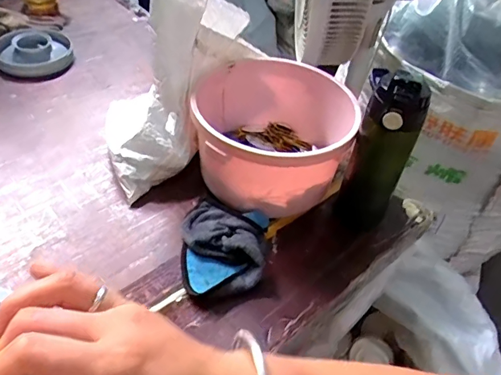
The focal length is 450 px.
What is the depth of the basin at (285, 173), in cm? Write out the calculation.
Opposite edges: (190, 117), (360, 117)
True span ≈ 24.2 cm
Apparent span = 360 - 190 = 170 px
Distance from the camera = focal length * true span / apparent span = 450 * 24.2 / 170 = 64.1 cm
